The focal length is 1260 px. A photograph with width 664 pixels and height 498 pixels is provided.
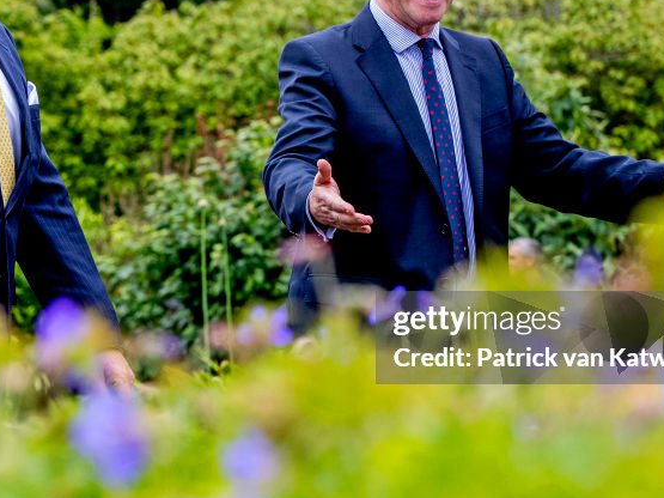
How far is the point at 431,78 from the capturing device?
3318 mm

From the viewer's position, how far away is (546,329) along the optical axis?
1629 millimetres

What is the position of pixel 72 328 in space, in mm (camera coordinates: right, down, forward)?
(-289, 89, 1394)

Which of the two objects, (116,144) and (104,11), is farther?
(104,11)

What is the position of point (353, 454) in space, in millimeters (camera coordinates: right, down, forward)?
(18, 172, 1069)

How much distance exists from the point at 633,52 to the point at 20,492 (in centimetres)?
996

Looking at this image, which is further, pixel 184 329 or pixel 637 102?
pixel 637 102

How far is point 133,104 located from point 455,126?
29.3 feet

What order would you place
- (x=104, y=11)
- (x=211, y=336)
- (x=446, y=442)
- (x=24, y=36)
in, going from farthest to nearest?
(x=104, y=11), (x=24, y=36), (x=211, y=336), (x=446, y=442)

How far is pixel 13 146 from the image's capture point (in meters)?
2.94

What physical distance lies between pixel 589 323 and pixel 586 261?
1.18 feet

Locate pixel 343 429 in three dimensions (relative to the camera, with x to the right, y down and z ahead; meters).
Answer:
(0.01, 0.16, 1.11)

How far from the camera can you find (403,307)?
261 centimetres

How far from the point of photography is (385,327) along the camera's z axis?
2.47m

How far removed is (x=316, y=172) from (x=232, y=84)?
779 cm

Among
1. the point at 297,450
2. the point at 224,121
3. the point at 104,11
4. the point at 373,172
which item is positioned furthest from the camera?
the point at 104,11

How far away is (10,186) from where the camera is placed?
2.91m

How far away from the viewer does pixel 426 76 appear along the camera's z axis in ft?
10.9

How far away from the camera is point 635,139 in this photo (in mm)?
10304

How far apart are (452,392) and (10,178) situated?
190 centimetres

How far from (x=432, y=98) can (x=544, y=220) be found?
11.8 feet

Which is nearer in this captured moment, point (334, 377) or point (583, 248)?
point (334, 377)

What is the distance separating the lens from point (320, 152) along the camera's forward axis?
10.4ft
